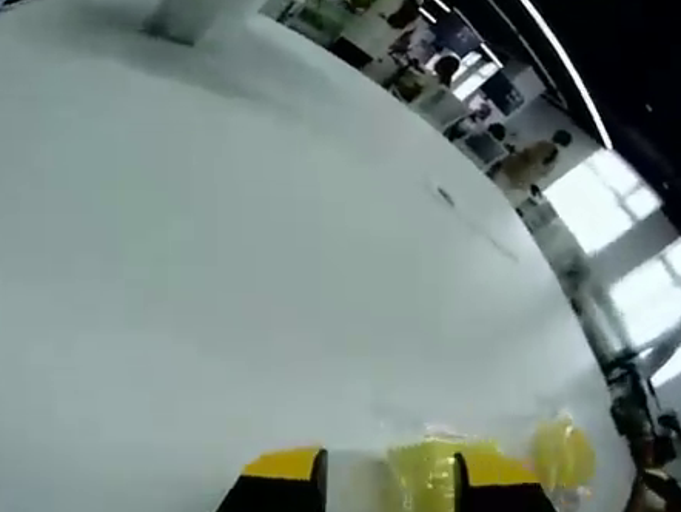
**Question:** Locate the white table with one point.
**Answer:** (190, 298)

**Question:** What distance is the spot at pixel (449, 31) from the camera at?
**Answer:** Depth: 2.56 m.

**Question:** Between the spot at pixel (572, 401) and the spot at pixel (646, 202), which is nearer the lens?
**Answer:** The closer one is the spot at pixel (572, 401).

